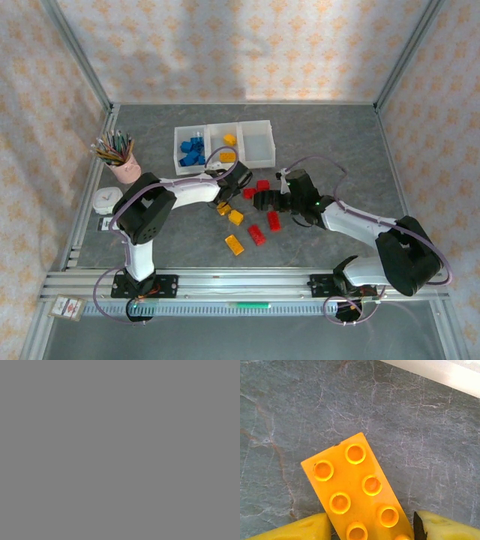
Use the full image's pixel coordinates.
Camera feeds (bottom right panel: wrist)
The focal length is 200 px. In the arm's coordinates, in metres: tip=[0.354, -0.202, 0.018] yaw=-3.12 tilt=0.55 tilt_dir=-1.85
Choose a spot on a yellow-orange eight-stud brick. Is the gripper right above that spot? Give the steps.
Yellow-orange eight-stud brick: pixel (357, 494)
Where the gripper would land: (374, 522)
Error right in the picture ≈ -0.009 m
Error up in the picture ≈ 0.015 m
Picture right, in the arm's axes = (cos(yaw), sin(yaw)) = (cos(-3.12), sin(-3.12)) = (-1.000, -0.022)
Picture up, in the arm's axes = (-sin(yaw), cos(yaw)) = (0.022, -1.000)
Move = error right × picture right + error up × picture up = -0.009 × (-1.000, -0.022) + 0.015 × (0.022, -1.000) = (0.009, -0.015) m
Target = tip + move = (0.354, -0.202) + (0.009, -0.015) = (0.363, -0.217) m
Distance to move = √(0.009² + (-0.015)²) = 0.017 m
Lined up (within 0.02 m)? 0.017 < 0.02, so yes
